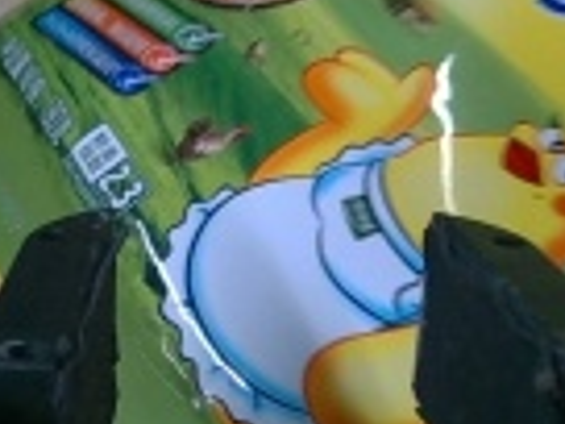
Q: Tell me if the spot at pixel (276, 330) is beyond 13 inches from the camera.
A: No
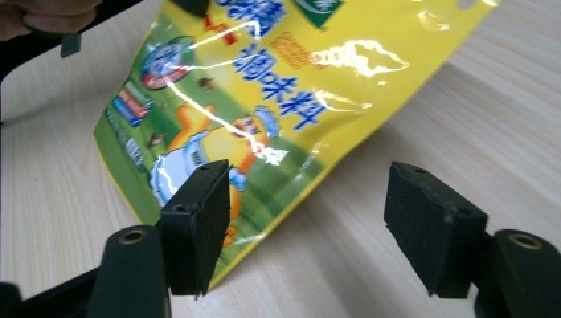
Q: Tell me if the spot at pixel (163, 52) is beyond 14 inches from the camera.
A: No
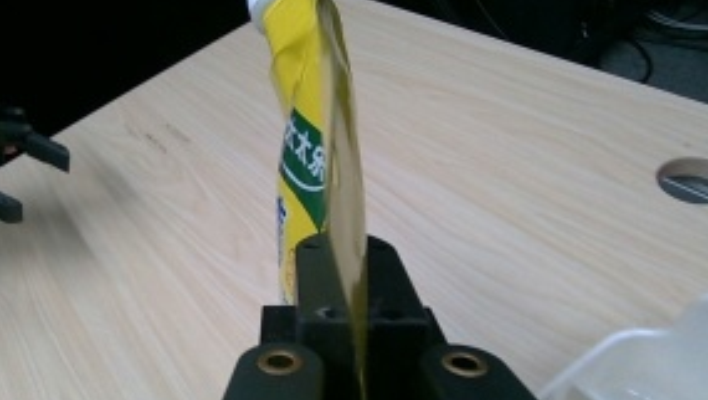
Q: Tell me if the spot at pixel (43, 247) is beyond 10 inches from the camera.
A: Yes
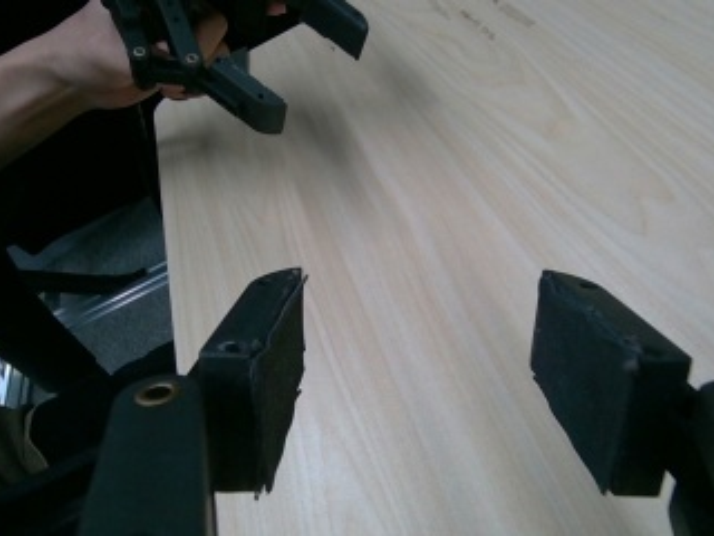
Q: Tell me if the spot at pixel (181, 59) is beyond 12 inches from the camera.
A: No
